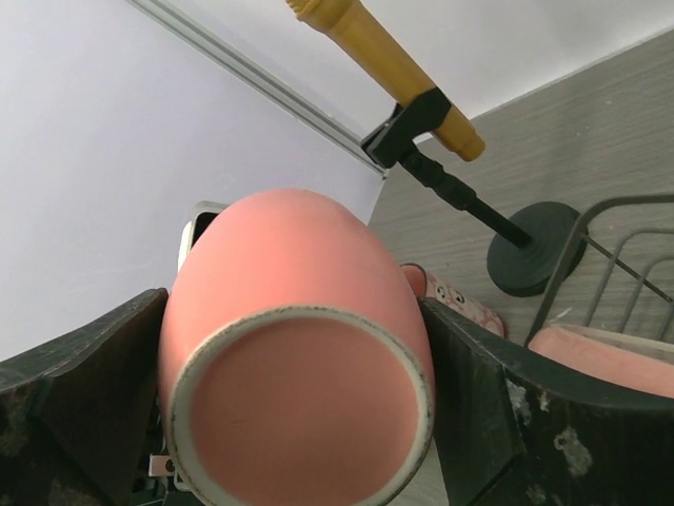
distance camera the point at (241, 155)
Around 832 mm.
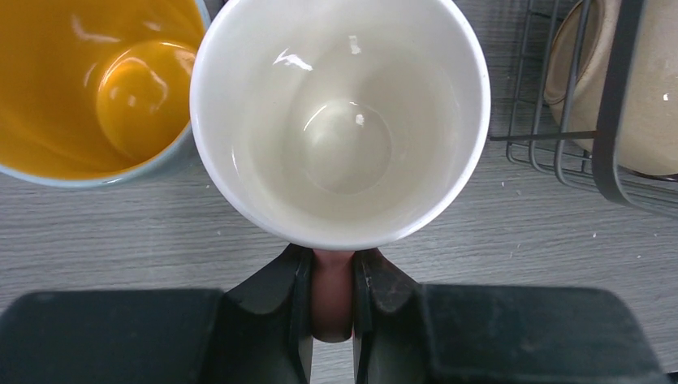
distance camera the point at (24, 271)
Around 203 mm.
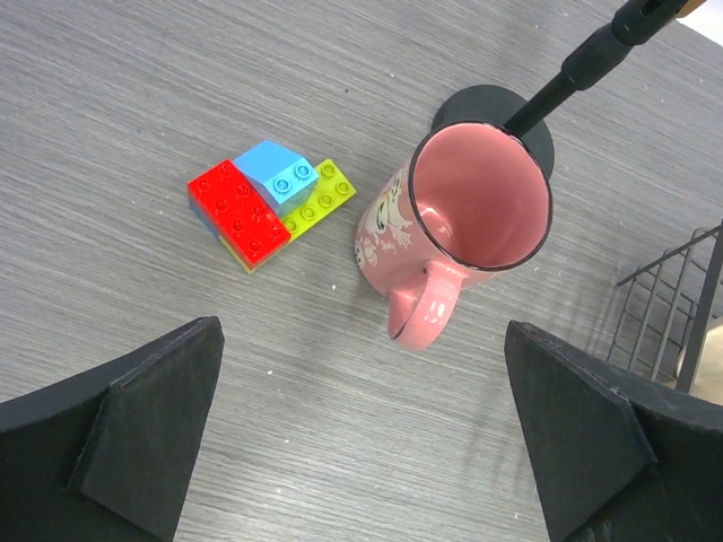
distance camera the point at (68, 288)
Around 302 mm.
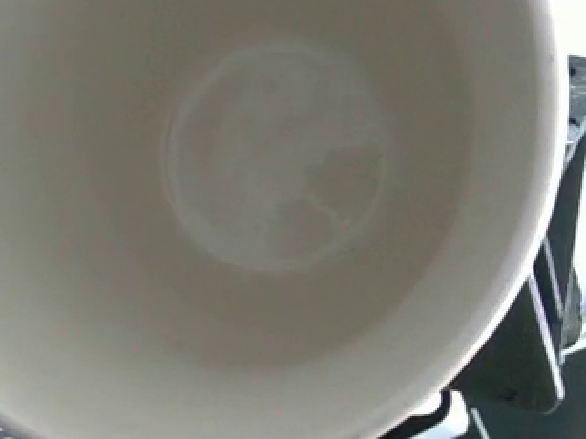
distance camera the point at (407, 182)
Around 129 mm.
